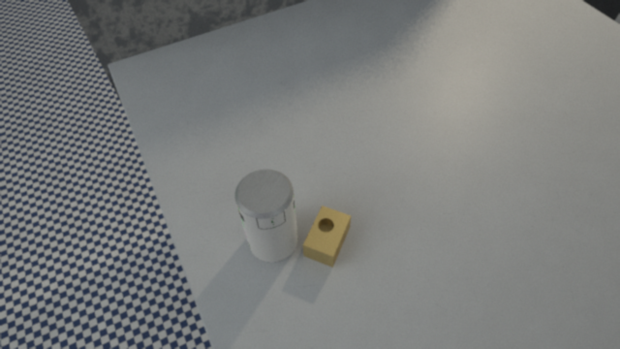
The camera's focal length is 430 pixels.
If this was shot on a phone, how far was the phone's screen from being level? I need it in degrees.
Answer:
36°
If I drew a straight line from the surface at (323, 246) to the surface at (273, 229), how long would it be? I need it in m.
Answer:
0.081 metres
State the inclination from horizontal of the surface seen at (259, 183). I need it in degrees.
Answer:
0°
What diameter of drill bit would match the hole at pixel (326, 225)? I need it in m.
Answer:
0.021 metres
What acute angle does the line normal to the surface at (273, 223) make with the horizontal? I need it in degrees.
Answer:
0°
